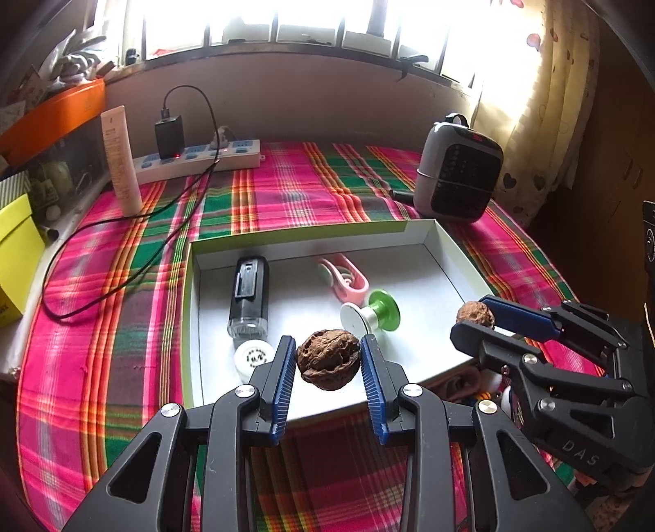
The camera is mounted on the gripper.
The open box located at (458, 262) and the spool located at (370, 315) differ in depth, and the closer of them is the spool.
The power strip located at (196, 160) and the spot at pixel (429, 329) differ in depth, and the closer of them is the spot at pixel (429, 329).
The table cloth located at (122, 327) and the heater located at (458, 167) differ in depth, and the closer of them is the table cloth.
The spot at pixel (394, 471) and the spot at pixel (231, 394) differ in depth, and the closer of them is the spot at pixel (231, 394).
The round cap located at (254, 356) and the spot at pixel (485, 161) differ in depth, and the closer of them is the round cap located at (254, 356).
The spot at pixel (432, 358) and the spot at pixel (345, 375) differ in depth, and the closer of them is the spot at pixel (345, 375).
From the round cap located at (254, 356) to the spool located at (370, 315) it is 8 cm.
